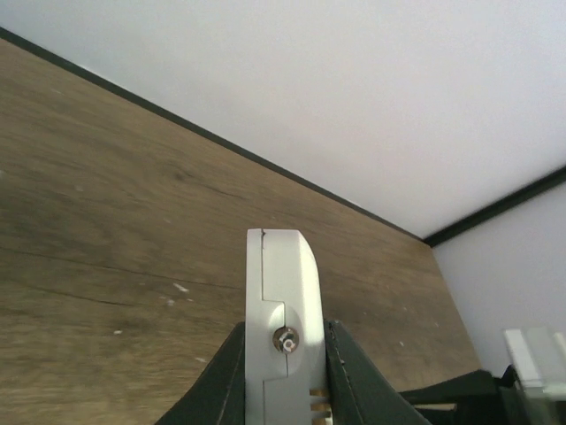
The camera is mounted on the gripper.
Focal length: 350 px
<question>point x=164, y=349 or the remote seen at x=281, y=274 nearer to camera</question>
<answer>the remote seen at x=281, y=274</answer>
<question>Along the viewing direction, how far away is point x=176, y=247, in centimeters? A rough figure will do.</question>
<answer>37 cm</answer>
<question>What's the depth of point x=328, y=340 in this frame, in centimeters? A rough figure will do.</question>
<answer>8 cm</answer>
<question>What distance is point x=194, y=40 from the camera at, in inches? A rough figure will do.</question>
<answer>17 in</answer>
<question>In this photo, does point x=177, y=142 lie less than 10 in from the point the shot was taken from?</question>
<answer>no</answer>
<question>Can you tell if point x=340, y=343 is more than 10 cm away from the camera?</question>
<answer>no</answer>
